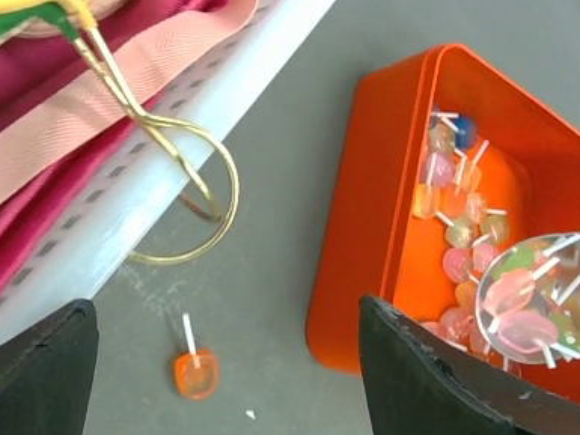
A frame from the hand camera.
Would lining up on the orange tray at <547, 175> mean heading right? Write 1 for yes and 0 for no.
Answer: 1
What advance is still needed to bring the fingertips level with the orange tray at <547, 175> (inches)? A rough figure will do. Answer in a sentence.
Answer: Projected onto the approach axis, the distance from the fingertips to the orange tray at <547, 175> comes to 9 in.
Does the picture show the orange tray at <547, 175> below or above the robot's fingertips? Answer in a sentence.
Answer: In the picture, the orange tray at <547, 175> is above the robot's fingertips.
